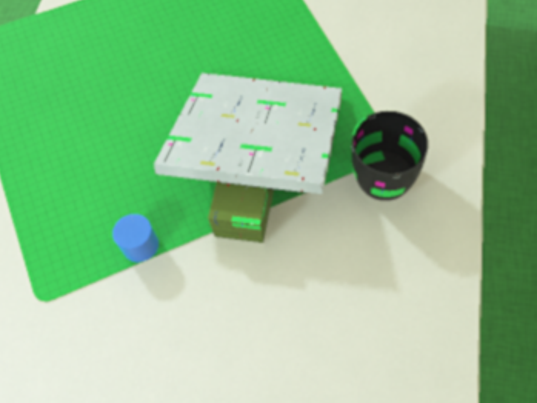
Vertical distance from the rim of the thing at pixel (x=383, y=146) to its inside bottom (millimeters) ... 59 mm
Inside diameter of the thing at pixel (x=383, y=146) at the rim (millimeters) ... 65 mm
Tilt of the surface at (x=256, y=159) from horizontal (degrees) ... 21°
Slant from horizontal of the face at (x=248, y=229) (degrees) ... 88°
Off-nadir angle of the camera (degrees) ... 28°
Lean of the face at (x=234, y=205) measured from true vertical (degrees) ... 90°
